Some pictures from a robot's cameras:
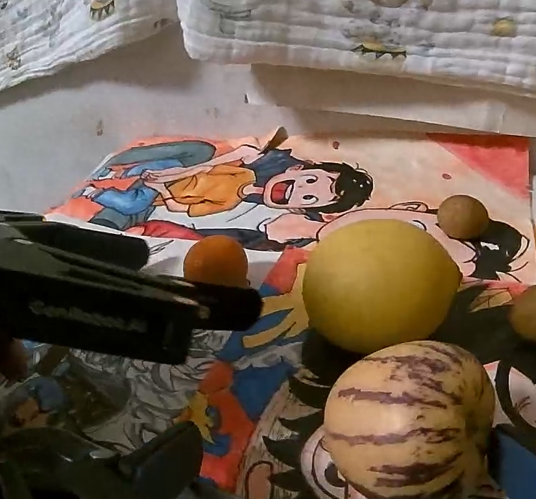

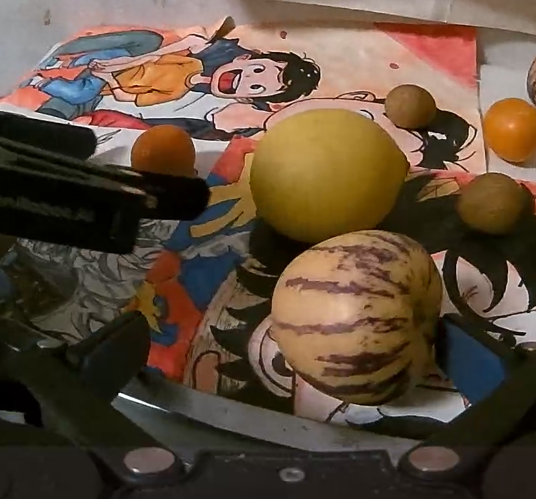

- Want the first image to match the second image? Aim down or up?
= down
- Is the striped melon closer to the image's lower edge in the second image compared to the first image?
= no
